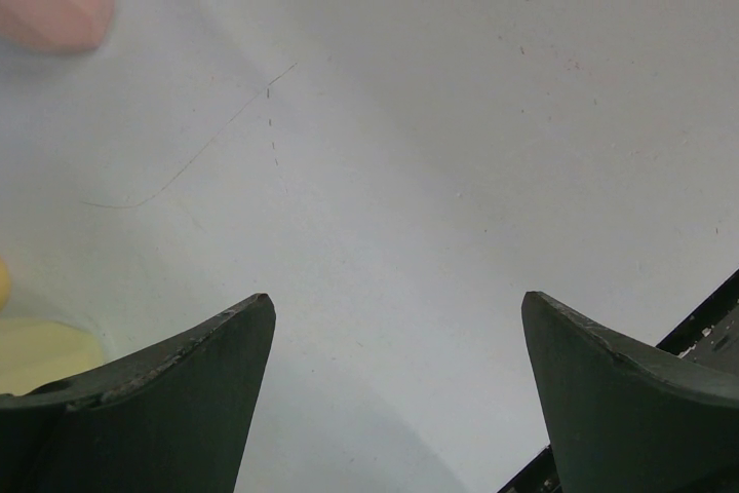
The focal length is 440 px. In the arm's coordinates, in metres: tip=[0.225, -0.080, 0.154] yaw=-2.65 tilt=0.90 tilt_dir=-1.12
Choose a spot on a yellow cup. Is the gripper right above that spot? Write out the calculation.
Yellow cup: at (3, 344)
Going straight down, the gripper lands at: (387, 282)
Error right in the picture ≈ -0.186 m
Error up in the picture ≈ -0.026 m
Picture right, in the arm's axes = (cos(yaw), sin(yaw)) = (cos(-2.65), sin(-2.65)) = (-0.882, -0.472)
Picture up, in the arm's axes = (-sin(yaw), cos(yaw)) = (0.472, -0.882)
Move = error right × picture right + error up × picture up = -0.186 × (-0.882, -0.472) + (-0.026) × (0.472, -0.882) = (0.152, 0.111) m
New position = tip + move = (0.225, -0.080) + (0.152, 0.111) = (0.377, 0.031) m
Distance to move = √(0.152² + 0.111²) = 0.188 m
Lined up (within 0.02 m)? 0.188 ≥ 0.02, so no
